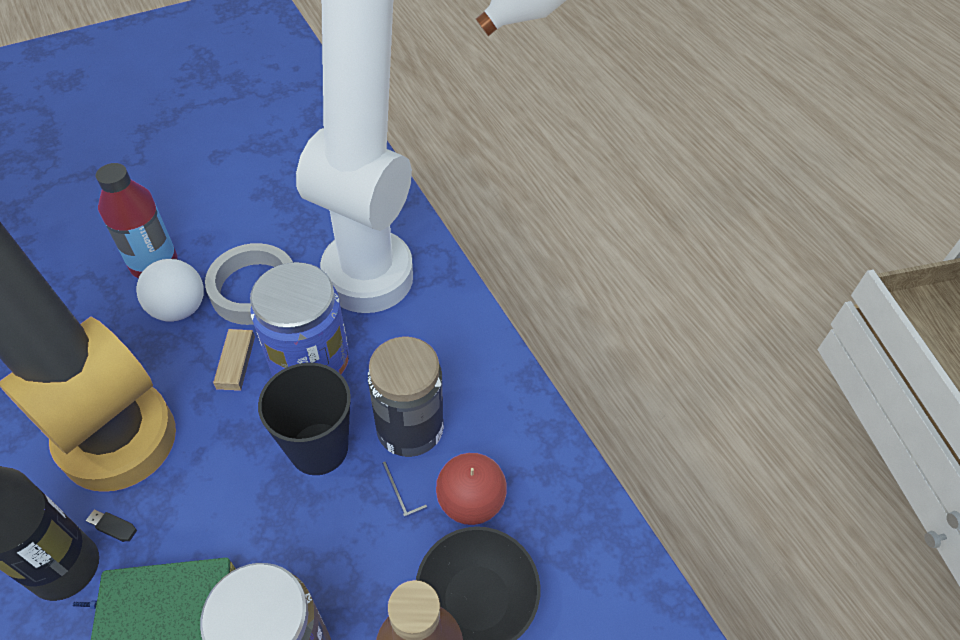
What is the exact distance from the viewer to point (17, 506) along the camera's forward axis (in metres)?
0.572

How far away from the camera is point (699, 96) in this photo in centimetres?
217.2

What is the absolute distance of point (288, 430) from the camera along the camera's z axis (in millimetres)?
752

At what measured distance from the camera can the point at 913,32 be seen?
238.3 cm

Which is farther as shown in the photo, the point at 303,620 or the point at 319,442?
the point at 319,442

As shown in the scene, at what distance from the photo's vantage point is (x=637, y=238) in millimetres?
1850

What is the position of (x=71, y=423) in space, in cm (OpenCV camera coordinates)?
(-33.6, 8.5, 64.3)

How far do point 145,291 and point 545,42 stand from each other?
1.775 meters

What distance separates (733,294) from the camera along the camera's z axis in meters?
1.757

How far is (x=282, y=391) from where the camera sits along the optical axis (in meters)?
0.722

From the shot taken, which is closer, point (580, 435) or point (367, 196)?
point (367, 196)

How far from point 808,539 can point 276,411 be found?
1099 mm

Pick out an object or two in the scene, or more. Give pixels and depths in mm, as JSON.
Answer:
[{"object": "cup", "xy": [308, 414], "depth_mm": 764}, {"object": "USB stick", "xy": [112, 525], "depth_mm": 708}]

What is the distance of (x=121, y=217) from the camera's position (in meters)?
0.807

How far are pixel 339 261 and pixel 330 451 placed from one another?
235 millimetres

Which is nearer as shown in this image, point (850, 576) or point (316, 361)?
point (316, 361)

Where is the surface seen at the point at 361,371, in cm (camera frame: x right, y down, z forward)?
(-12.5, 5.4, 82.1)

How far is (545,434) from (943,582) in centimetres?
102.6
